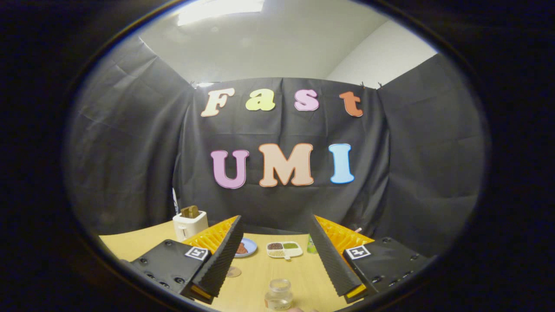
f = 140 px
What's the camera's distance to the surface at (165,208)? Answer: 759 mm
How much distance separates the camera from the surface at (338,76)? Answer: 1887 mm
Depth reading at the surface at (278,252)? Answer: 503 mm
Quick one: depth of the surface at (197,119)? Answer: 1014 mm
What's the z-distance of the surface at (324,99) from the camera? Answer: 969 mm
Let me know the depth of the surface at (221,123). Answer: 988 mm
